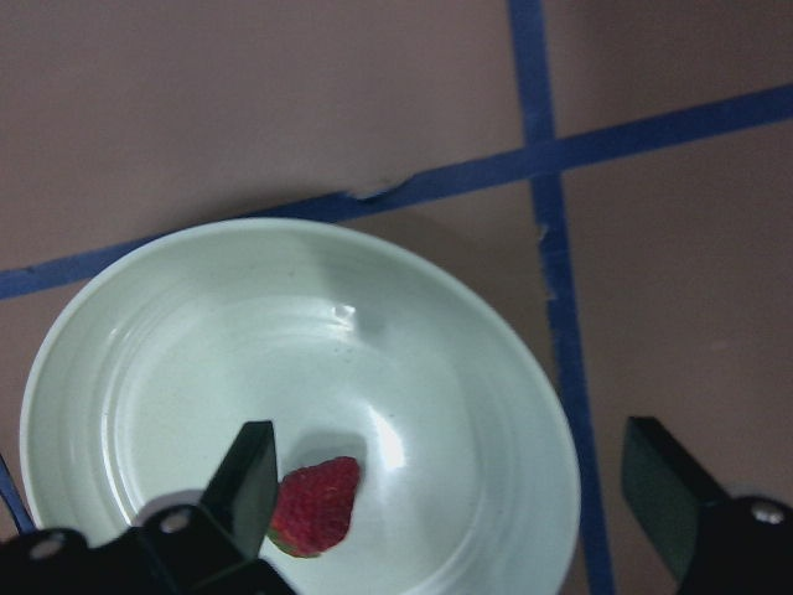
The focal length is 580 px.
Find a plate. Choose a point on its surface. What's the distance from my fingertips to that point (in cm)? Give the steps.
Where the fingertips would meet: pixel (448, 436), depth ≈ 15.9 cm
Plate: pixel (317, 329), depth ≈ 19.7 cm
Ahead = object depth − fingertip depth = 19.7 − 15.9 = 3.8 cm
Right of the fingertips ≈ -4.2 cm
Down from the fingertips ≈ -2.7 cm
Straight-line distance = √(ahead² + right² + down²) = √(3.8² + (-4.2)² + (-2.7)²) = 6.3 cm
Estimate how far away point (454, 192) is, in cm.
18.7
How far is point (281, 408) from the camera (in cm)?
21.0
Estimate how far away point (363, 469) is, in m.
0.214
